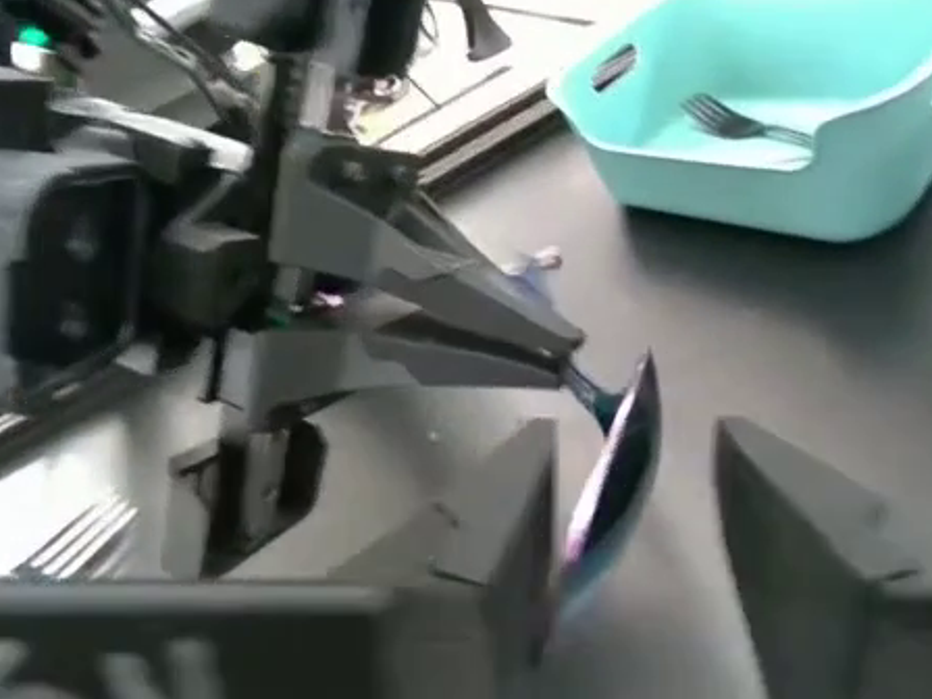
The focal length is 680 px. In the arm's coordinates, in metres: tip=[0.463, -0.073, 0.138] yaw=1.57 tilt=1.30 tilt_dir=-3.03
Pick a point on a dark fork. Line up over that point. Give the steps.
Dark fork: at (722, 121)
Spot straight below the gripper: below the image
Gap right in the image ≈ 0.055 m
Gap up in the image ≈ 0.355 m
Image right, in the arm's axes = (cos(yaw), sin(yaw)) = (cos(1.57), sin(1.57)) = (0.001, 1.000)
Image up, in the arm's axes = (-sin(yaw), cos(yaw)) = (-1.000, 0.001)
Move = gap right * image right + gap up * image up = 0.055 * (0.001, 1.000) + 0.355 * (-1.000, 0.001) = (-0.355, 0.055) m
Goal = tip + move = (0.463, -0.073) + (-0.355, 0.055) = (0.108, -0.018) m
Length of the move = sqrt((-0.355)^2 + 0.055^2) = 0.359 m
Lined up before the move (within 0.02 m)? 0.359 >= 0.02, so no
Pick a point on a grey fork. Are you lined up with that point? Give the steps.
Grey fork: at (82, 556)
Spot straight below the gripper: below the image
Gap right in the image ≈ -0.326 m
Gap up in the image ≈ 0.127 m
Image right, in the arm's axes = (cos(yaw), sin(yaw)) = (cos(1.57), sin(1.57)) = (0.001, 1.000)
Image up, in the arm's axes = (-sin(yaw), cos(yaw)) = (-1.000, 0.001)
Move = gap right * image right + gap up * image up = -0.326 * (0.001, 1.000) + 0.127 * (-1.000, 0.001) = (-0.127, -0.326) m
Goal = tip + move = (0.463, -0.073) + (-0.127, -0.326) = (0.336, -0.399) m
Length of the move = sqrt((-0.127)^2 + (-0.326)^2) = 0.350 m
Lined up (within 0.02 m)? 0.350 >= 0.02, so no
